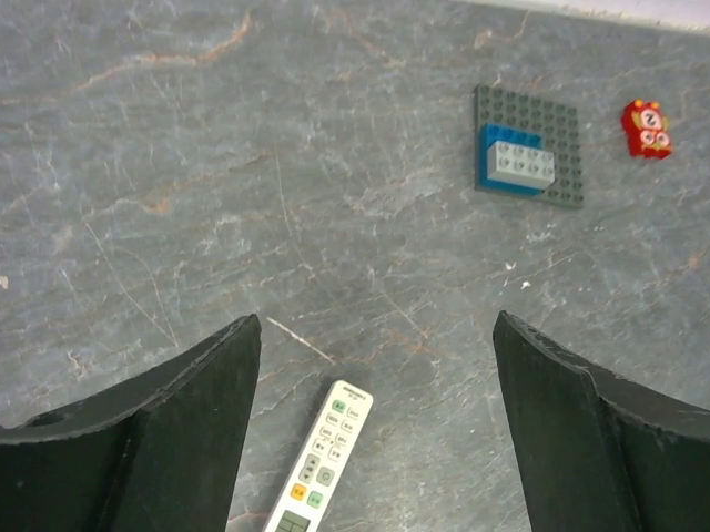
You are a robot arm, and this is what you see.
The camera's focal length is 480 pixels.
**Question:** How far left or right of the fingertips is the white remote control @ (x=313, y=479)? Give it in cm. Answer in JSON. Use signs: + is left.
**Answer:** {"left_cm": 5.3}

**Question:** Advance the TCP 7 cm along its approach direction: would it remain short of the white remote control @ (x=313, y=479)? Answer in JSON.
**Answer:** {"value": false}

